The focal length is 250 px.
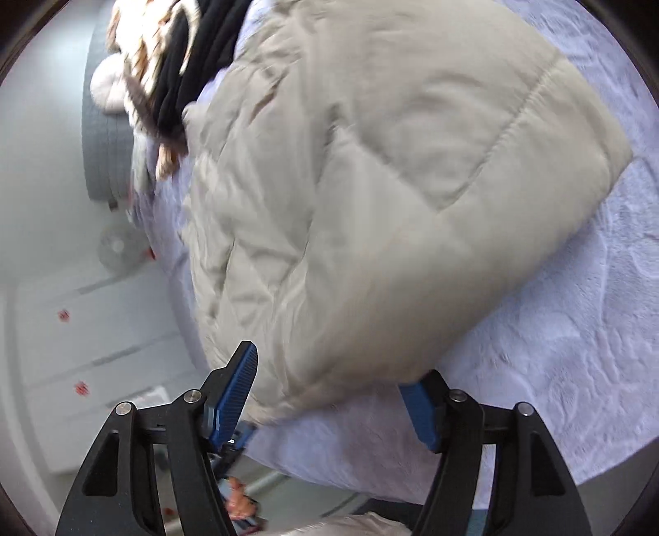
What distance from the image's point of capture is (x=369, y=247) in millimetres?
72

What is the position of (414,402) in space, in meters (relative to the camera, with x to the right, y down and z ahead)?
(0.034, 0.045, 0.080)

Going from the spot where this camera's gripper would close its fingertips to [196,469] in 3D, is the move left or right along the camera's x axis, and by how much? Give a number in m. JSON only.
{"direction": "left", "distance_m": 0.030}

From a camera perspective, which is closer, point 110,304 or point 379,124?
point 379,124

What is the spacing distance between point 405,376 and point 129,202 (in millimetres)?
1847

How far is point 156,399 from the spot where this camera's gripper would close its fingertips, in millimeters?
2183

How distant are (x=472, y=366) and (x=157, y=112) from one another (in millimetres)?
629

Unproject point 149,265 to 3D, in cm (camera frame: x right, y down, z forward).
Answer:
(-163.1, -12.6, 198.5)

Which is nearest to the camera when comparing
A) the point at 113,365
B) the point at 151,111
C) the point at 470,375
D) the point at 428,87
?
the point at 428,87

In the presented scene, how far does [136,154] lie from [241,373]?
1163 millimetres

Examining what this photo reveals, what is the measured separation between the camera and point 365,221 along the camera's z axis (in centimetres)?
7.3

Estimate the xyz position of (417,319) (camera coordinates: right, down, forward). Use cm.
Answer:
(2.7, 1.2, 6.8)

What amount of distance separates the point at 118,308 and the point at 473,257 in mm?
2475

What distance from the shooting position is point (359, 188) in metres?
0.075

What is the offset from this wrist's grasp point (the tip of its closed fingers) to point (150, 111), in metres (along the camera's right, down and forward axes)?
(-0.362, -0.390, 0.222)

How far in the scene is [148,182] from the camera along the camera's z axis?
3.104 ft

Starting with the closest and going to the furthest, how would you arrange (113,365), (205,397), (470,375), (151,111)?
(205,397) < (470,375) < (151,111) < (113,365)

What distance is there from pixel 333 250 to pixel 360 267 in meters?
0.014

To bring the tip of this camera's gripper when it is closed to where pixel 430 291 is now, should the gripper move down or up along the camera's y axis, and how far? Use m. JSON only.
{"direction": "up", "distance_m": 0.033}

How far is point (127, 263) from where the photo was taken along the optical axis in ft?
6.025

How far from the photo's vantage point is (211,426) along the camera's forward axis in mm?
61

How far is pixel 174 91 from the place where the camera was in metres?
0.320

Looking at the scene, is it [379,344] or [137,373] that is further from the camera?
[137,373]

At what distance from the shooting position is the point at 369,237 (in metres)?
0.072

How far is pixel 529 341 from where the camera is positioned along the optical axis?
2.88 inches

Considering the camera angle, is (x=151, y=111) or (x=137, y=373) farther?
(x=137, y=373)

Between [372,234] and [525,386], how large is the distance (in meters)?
0.093
